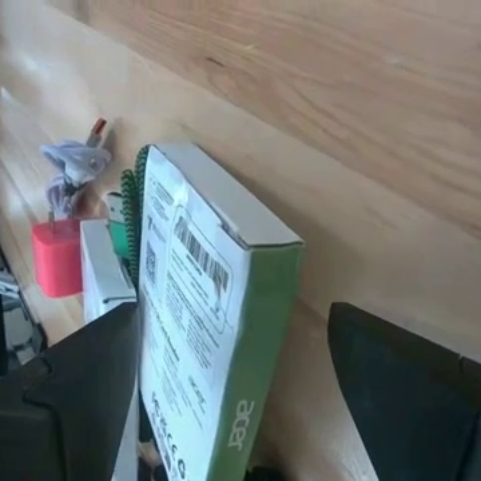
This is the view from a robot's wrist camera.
side offset from the fingertips to the box seen at <193, 307> - 0.4 in left.
end effector approach offset of the box seen at <193, 307> - 0.7 in.
